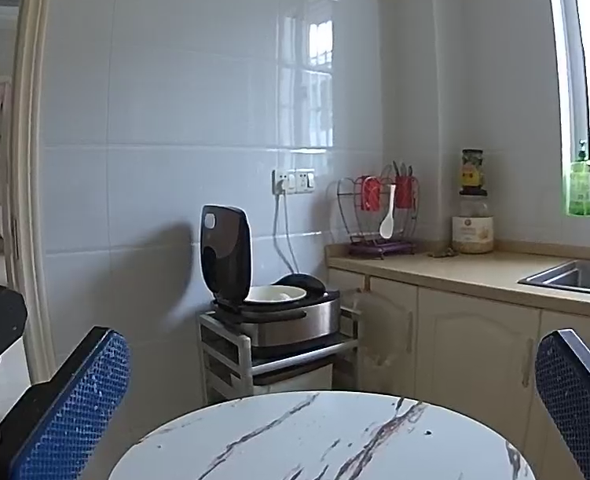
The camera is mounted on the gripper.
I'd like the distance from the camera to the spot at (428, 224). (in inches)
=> 71.2 in.
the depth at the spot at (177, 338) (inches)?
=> 56.6 in.
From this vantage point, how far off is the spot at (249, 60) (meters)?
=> 1.503 m.
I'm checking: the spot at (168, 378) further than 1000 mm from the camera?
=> Yes.
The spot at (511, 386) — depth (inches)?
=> 46.7 in.
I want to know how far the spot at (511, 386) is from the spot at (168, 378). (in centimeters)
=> 100.6 cm.
